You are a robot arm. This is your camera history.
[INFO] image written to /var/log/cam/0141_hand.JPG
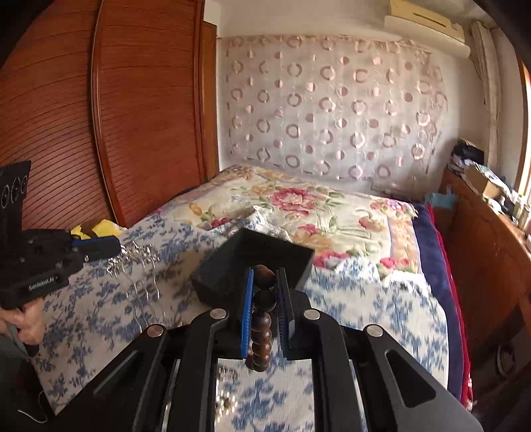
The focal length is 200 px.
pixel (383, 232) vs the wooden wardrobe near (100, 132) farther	pixel (383, 232)
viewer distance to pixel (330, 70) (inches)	55.6
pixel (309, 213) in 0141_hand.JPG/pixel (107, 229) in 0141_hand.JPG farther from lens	pixel (309, 213) in 0141_hand.JPG
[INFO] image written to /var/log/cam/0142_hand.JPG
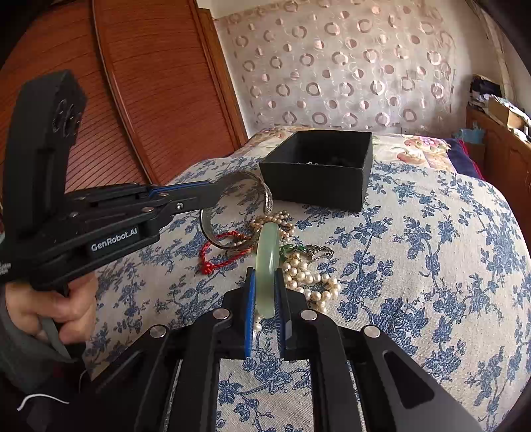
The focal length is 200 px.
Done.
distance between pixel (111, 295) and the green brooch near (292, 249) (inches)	9.9
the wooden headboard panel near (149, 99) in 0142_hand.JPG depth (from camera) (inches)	29.4
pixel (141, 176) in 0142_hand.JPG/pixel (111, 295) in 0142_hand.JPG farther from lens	pixel (141, 176) in 0142_hand.JPG
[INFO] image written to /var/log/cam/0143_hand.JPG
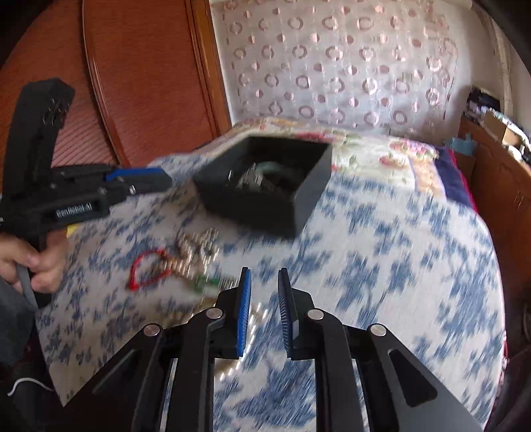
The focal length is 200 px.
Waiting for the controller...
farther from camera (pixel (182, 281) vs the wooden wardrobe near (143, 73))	wooden wardrobe near (143, 73)
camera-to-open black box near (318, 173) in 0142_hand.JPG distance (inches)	8.3
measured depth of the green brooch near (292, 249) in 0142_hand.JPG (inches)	7.6
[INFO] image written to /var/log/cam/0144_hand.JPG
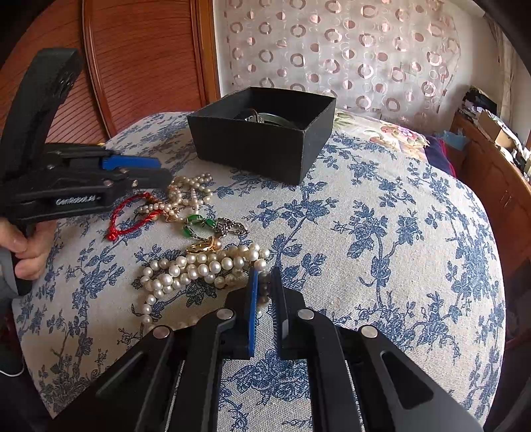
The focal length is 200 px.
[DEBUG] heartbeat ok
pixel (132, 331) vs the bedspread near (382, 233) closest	pixel (132, 331)
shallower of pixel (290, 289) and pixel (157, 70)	pixel (290, 289)
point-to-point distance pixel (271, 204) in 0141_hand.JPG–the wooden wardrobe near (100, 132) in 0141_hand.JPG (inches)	37.5
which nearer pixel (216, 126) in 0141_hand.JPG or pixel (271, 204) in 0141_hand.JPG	pixel (271, 204) in 0141_hand.JPG
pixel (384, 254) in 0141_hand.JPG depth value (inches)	29.8
